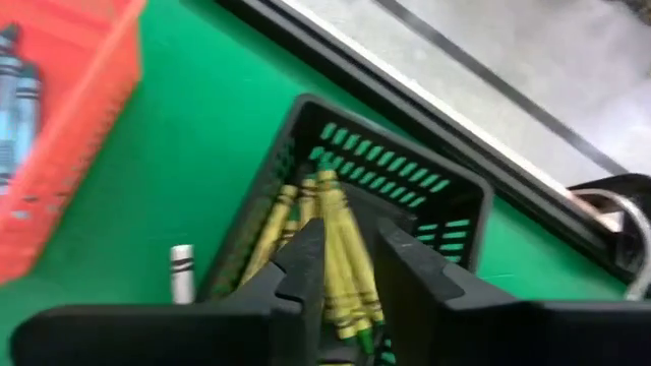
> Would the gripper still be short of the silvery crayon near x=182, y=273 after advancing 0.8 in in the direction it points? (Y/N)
Y
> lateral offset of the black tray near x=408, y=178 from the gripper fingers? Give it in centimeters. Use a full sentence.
Measured left/right from the fingertips, the black tray near x=408, y=178 sits 3.7 cm to the right.
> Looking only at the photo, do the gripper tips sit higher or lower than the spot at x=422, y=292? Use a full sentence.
The gripper tips are higher in the photo.
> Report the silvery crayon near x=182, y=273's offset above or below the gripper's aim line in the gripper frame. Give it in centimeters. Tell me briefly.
The gripper should go 4.9 cm down.
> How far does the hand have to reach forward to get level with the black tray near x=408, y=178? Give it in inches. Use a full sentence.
Depth-wise, along the approach, the black tray near x=408, y=178 lies in front of the fingers by 3.2 in.
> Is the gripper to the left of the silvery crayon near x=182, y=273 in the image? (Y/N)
N
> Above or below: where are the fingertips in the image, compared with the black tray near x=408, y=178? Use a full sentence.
The fingertips appear below the black tray near x=408, y=178 in the image.
